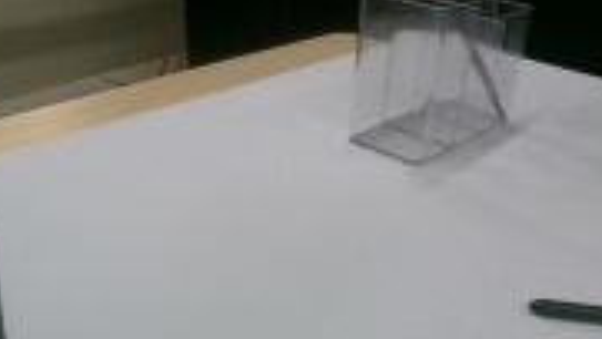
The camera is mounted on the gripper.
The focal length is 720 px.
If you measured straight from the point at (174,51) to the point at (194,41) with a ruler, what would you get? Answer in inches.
~23 inches.
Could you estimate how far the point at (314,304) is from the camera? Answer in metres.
~0.32 metres.
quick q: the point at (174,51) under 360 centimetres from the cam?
Yes.
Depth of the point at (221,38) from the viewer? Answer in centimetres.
~155 centimetres.
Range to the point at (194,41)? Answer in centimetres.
~152 centimetres.
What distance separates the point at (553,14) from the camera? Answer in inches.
~44 inches.
